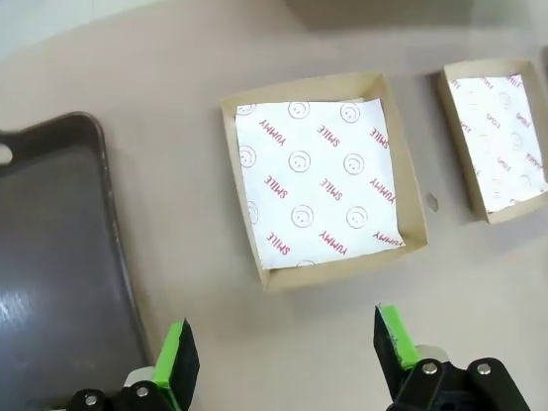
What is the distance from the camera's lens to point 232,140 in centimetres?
26.6

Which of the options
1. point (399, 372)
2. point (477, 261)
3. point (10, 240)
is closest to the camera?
point (399, 372)

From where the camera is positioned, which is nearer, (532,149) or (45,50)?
(45,50)

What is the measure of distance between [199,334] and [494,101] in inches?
13.70

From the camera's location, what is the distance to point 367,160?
287 millimetres

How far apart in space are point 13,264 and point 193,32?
0.855 ft

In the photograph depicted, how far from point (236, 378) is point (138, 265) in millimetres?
120

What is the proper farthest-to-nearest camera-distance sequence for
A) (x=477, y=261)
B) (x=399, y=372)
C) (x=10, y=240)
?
(x=477, y=261)
(x=10, y=240)
(x=399, y=372)

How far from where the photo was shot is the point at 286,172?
0.921 ft

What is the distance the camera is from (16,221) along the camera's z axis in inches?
10.15

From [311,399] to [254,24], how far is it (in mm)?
328

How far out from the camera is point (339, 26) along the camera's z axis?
297 mm

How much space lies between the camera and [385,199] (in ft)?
0.939

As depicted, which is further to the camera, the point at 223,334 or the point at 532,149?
the point at 532,149

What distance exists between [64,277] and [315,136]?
0.238m

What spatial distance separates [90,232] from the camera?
26.3cm

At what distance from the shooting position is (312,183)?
282 millimetres

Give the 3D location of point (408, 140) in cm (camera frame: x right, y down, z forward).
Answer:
(11.7, -5.7, 29.4)

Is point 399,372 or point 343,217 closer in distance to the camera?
point 399,372

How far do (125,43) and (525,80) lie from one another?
407mm

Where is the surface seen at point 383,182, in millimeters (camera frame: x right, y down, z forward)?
(90, -19, 287)

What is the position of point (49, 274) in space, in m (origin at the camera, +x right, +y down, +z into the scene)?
(-0.189, 0.058, 0.257)

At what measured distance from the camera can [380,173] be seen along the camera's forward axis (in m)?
0.287
